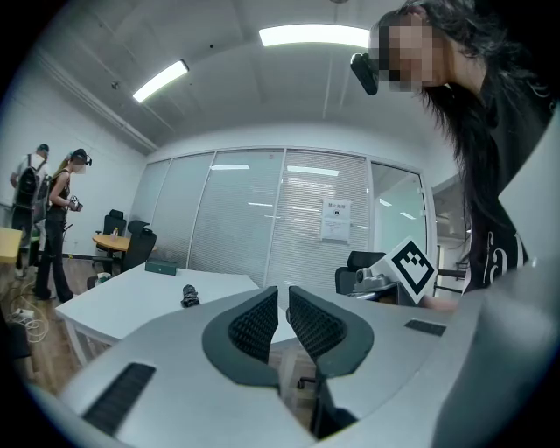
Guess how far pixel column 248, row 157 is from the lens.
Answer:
1.661 metres
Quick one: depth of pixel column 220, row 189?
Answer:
1.627 metres
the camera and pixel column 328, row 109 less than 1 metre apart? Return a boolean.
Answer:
false
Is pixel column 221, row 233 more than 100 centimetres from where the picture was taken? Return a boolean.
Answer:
true
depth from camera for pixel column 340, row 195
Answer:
1.405 metres
